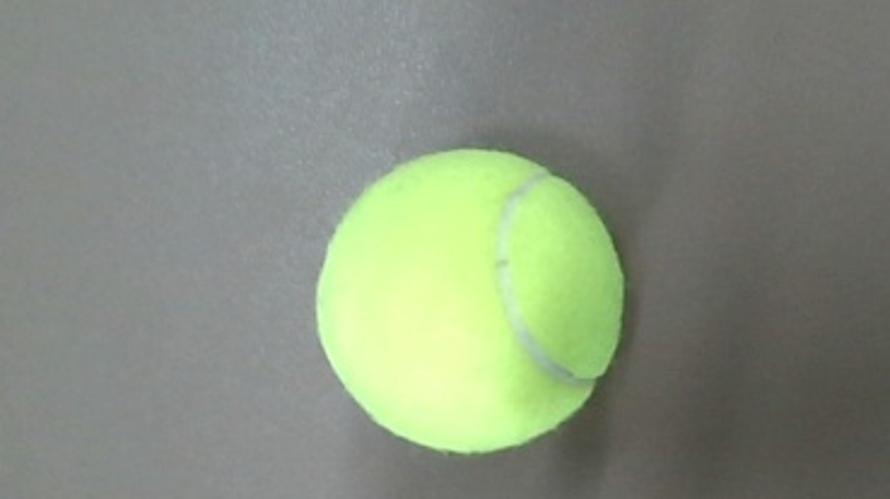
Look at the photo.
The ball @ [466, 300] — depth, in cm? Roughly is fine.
It's roughly 19 centimeters from the lens.
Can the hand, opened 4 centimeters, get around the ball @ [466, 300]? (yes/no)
no
